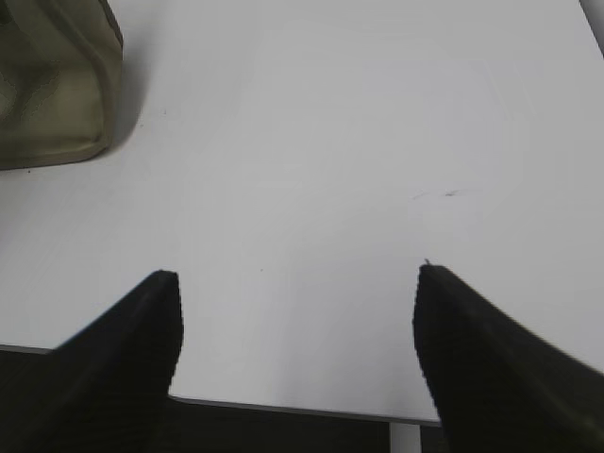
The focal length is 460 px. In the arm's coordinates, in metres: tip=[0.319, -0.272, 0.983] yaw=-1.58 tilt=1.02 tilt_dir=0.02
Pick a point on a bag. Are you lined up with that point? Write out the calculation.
Bag: at (52, 85)
Where the gripper would land if lowered straight down: (308, 417)
Gap right in the picture: about -0.187 m
Gap up in the picture: about 0.231 m
Picture right, in the arm's axes = (cos(yaw), sin(yaw)) = (cos(-1.58), sin(-1.58)) = (-0.009, -1.000)
Picture up, in the arm's axes = (-sin(yaw), cos(yaw)) = (1.000, -0.009)
Move = gap right * picture right + gap up * picture up = -0.187 * (-0.009, -1.000) + 0.231 * (1.000, -0.009) = (0.233, 0.185) m
Goal = tip + move = (0.319, -0.272) + (0.233, 0.185) = (0.552, -0.087) m
Distance to move = sqrt(0.233^2 + 0.185^2) = 0.298 m
Lined up (within 0.02 m)? 0.298 >= 0.02, so no
